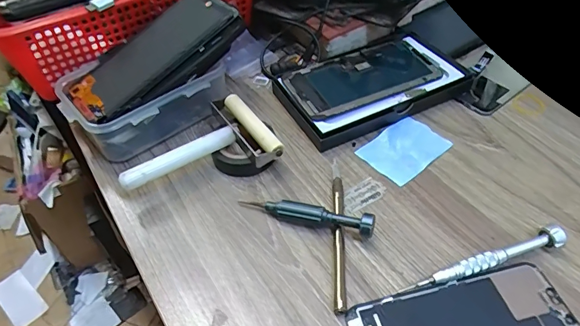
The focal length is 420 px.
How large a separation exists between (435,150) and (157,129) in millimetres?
246

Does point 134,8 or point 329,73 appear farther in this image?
point 329,73

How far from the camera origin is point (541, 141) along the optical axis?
37.8cm

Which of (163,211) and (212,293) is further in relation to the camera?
(163,211)

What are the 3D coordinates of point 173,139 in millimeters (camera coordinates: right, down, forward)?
(-109, -22, 393)

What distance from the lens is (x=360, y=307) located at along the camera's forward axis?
278 millimetres

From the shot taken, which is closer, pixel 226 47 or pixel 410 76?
pixel 226 47

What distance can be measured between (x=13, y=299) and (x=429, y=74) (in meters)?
1.151

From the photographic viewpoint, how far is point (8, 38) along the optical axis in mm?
348

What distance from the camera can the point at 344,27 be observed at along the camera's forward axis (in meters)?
0.452

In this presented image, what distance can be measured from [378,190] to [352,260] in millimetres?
68

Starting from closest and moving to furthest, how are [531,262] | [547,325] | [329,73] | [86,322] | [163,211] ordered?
[547,325] < [531,262] < [163,211] < [329,73] < [86,322]

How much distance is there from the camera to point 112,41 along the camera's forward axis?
0.401 metres

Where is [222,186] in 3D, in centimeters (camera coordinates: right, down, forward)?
(-5.6, 2.0, 35.1)

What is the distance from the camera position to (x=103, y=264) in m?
1.094

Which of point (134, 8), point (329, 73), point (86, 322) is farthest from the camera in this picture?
point (86, 322)

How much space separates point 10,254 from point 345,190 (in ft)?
3.760

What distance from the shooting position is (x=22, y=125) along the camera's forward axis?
1.026 m

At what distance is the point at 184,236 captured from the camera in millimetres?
320

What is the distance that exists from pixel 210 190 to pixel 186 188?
0.067ft

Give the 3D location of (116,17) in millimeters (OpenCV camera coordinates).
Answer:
(-154, -129, 370)

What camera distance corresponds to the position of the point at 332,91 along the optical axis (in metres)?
0.400

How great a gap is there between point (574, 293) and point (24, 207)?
0.953 meters
